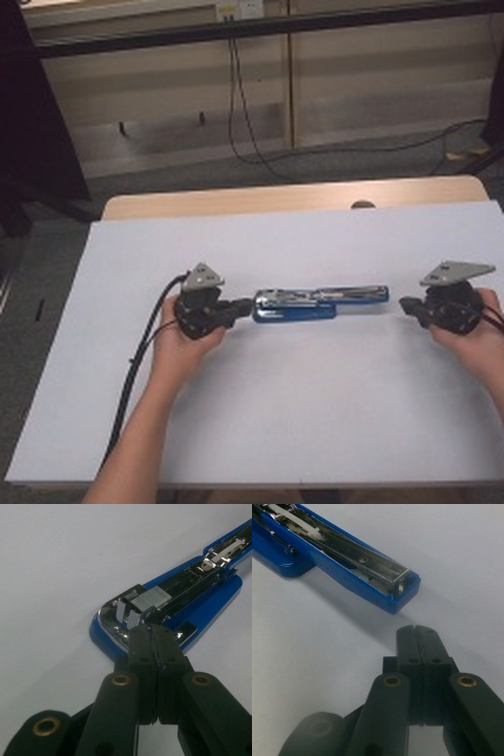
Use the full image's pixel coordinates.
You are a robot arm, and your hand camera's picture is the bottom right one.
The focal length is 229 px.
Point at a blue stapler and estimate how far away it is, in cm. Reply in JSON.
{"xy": [330, 551], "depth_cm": 13.0}
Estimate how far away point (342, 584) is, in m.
0.14
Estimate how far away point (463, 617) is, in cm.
15.2
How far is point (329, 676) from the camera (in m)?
0.13
